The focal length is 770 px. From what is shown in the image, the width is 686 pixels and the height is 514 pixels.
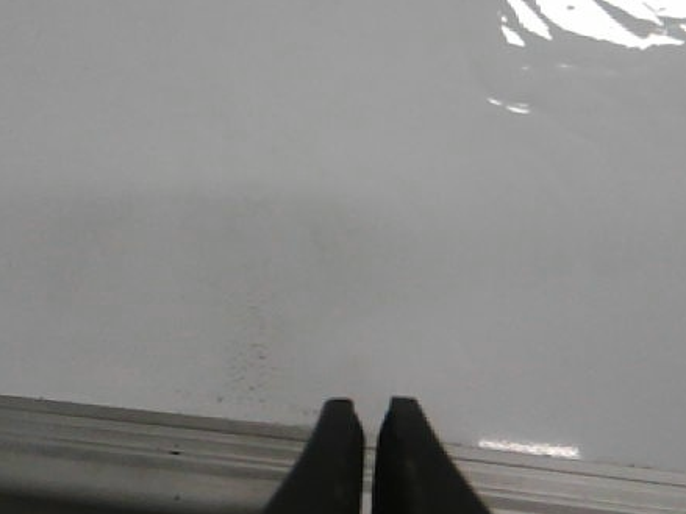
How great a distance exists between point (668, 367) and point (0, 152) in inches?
6.20

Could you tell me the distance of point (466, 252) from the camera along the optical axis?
0.170 metres

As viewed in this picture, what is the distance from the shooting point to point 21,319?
177 mm

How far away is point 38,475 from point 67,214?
0.058 m

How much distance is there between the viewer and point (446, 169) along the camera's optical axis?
0.173 m

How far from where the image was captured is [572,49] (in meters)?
0.176

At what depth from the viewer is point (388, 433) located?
0.332 feet

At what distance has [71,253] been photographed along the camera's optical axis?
0.587ft

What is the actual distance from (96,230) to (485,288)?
8.9 cm

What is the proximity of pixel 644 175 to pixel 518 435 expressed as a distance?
0.209 feet

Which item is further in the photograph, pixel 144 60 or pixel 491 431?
pixel 144 60

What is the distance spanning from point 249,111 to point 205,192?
22 millimetres

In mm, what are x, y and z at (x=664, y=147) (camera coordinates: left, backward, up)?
(-72, -170, 25)

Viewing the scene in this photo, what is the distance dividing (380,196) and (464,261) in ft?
0.079

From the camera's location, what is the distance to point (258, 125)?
17.9 cm

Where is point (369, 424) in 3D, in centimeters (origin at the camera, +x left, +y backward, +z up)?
(-0.4, -10.2, -2.2)

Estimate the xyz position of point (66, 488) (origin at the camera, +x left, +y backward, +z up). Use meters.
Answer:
(0.053, -0.152, -0.044)

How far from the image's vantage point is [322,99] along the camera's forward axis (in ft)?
0.585

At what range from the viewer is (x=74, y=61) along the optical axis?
0.185 meters
